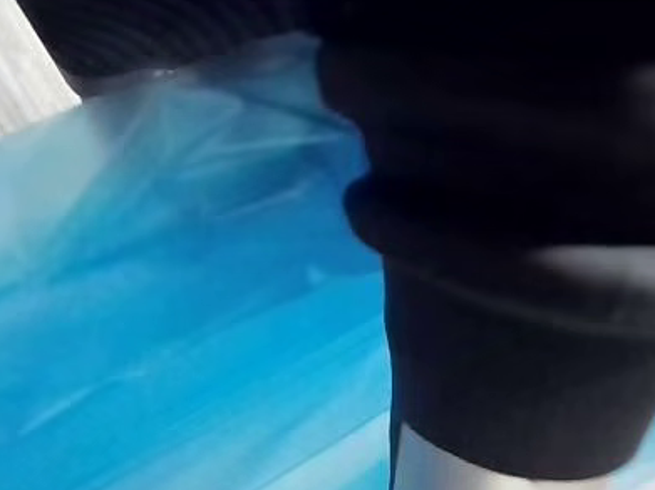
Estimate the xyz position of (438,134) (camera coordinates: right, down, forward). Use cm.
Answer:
(1.1, -1.1, 5.1)

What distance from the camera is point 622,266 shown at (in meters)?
0.046

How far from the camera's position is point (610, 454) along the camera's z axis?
56 mm

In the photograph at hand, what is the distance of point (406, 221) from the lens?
0.180ft

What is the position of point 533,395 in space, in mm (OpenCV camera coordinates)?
(22, 16, 52)

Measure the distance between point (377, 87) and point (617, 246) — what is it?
29mm

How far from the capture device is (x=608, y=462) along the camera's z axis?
56 mm

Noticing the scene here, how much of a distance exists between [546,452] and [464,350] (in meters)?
0.016

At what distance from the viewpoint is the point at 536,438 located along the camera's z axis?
0.054 metres

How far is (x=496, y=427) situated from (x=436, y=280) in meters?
0.019

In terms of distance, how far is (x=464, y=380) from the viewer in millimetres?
55

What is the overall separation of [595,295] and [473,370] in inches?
0.60

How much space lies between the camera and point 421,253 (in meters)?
0.054

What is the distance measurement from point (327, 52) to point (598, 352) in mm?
42

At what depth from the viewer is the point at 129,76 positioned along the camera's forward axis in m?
0.075

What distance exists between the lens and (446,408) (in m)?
0.058

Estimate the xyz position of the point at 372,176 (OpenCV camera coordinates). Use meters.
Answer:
(0.005, -0.008, 0.060)

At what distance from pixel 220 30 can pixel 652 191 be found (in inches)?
2.05
